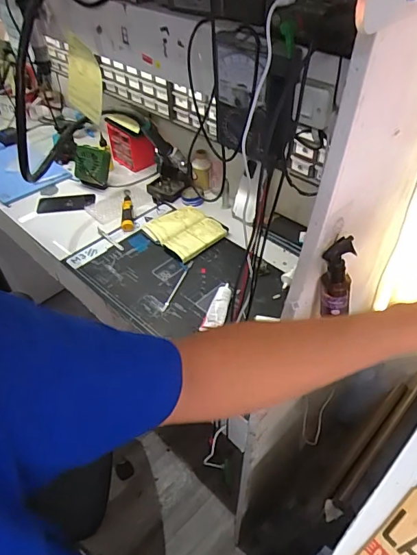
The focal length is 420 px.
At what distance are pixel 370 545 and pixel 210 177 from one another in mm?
922

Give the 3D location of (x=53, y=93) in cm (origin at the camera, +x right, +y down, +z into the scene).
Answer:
(-46.8, -55.7, 126.7)

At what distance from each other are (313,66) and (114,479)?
4.318 feet

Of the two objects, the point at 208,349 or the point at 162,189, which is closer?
the point at 208,349

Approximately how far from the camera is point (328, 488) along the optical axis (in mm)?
775

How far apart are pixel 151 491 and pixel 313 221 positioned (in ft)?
3.874

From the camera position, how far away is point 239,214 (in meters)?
1.083

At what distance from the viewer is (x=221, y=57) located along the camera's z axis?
0.502 meters

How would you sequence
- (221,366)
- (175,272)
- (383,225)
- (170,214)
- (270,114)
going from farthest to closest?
(170,214)
(175,272)
(383,225)
(270,114)
(221,366)

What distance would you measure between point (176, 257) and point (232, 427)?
1.338ft

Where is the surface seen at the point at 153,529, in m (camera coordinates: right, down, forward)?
(-0.166, 0.767, 1.274)

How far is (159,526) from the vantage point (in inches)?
50.43

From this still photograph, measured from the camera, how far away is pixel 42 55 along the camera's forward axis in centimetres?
77.9

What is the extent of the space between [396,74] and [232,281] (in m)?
0.559

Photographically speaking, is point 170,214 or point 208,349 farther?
point 170,214

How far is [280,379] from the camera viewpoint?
1.256ft

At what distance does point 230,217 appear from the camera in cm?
109.5

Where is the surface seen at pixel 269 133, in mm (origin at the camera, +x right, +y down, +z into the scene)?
(77, -182, 531)

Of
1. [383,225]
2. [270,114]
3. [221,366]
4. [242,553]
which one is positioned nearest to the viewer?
[221,366]

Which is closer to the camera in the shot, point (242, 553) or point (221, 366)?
point (221, 366)

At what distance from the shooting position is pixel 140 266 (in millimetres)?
963

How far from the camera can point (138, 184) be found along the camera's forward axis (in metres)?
1.114

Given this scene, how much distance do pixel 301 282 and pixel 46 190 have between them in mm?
842
